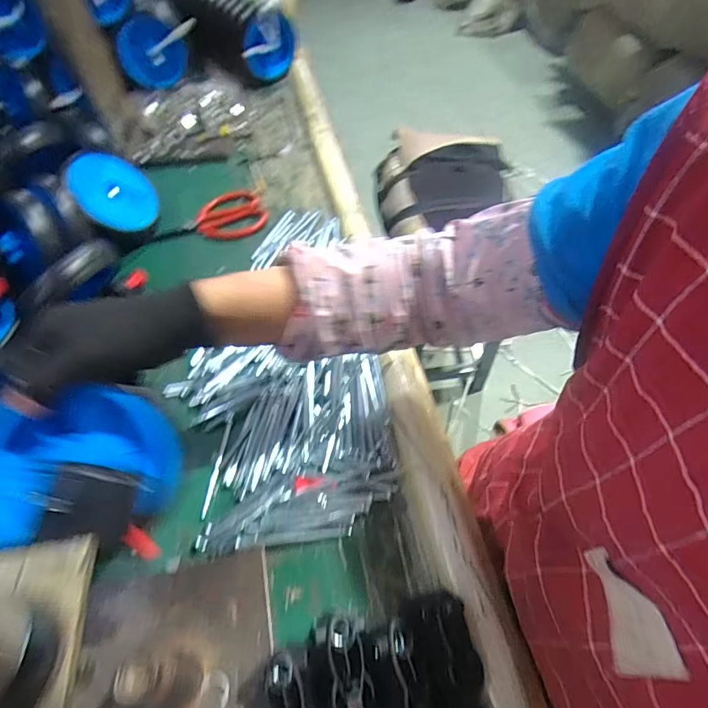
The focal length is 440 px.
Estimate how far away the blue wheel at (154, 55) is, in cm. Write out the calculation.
Edge pixels: (151, 15), (151, 90)
Real span ≈ 14.6 cm
Apparent span = 90 − 15 = 75 px
Distance from the camera = focal length × real span / apparent span = 440 × 14.6 / 75 = 85.7 cm
